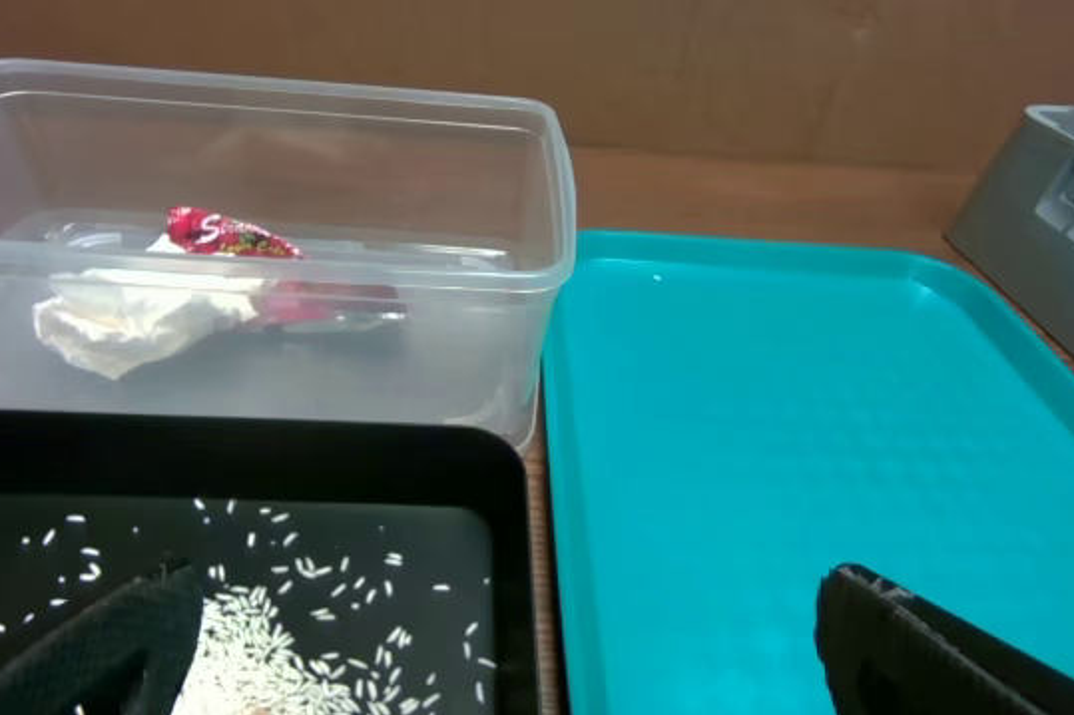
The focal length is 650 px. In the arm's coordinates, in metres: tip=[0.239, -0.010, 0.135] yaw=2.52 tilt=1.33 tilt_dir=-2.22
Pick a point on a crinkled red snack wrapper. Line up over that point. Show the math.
Crinkled red snack wrapper: pixel (347, 309)
Going straight down, the gripper lands: below the picture
Error right in the picture ≈ -0.056 m
Error up in the picture ≈ 0.149 m
Picture right, in the arm's axes = (cos(yaw), sin(yaw)) = (cos(2.52), sin(2.52)) = (-0.813, 0.582)
Picture up, in the arm's axes = (-sin(yaw), cos(yaw)) = (-0.582, -0.813)
Move = error right × picture right + error up × picture up = -0.056 × (-0.813, 0.582) + 0.149 × (-0.582, -0.813) = (-0.041, -0.154) m
Goal = tip + move = (0.239, -0.010) + (-0.041, -0.154) = (0.198, -0.164) m
Length of the move = √((-0.041)² + (-0.154)²) = 0.159 m
Lined up before moving (within 0.02 m)? 0.159 ≥ 0.02, so no
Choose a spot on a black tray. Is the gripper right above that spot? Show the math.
Black tray: pixel (34, 461)
Going straight down, the gripper lands: below the picture
Error right in the picture ≈ -0.177 m
Error up in the picture ≈ 0.116 m
Picture right, in the arm's axes = (cos(yaw), sin(yaw)) = (cos(2.52), sin(2.52)) = (-0.813, 0.582)
Picture up, in the arm's axes = (-sin(yaw), cos(yaw)) = (-0.582, -0.813)
Move = error right × picture right + error up × picture up = -0.177 × (-0.813, 0.582) + 0.116 × (-0.582, -0.813) = (0.076, -0.197) m
Goal = tip + move = (0.239, -0.010) + (0.076, -0.197) = (0.315, -0.207) m
Length of the move = √(0.076² + (-0.197)²) = 0.211 m
Lined up (within 0.02 m)? 0.211 ≥ 0.02, so no
